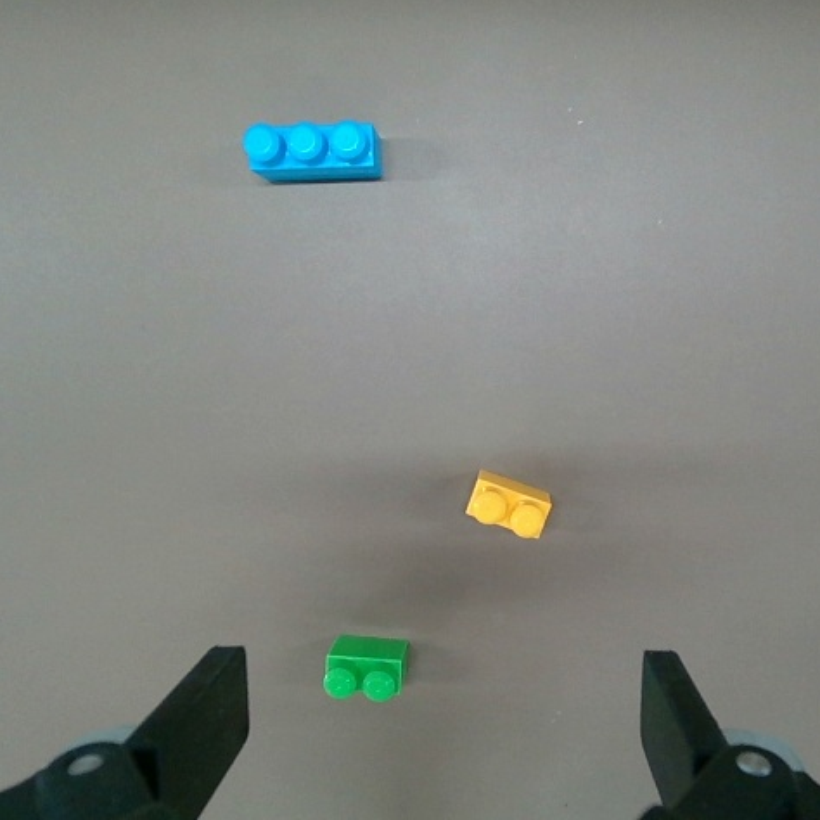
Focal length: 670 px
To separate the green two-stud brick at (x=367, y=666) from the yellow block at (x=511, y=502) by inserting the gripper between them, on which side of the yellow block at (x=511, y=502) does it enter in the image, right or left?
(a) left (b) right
(a)
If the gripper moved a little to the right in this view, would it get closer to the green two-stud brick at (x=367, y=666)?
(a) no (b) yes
(a)
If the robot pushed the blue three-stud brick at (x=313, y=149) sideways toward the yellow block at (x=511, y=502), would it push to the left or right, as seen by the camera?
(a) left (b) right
(b)
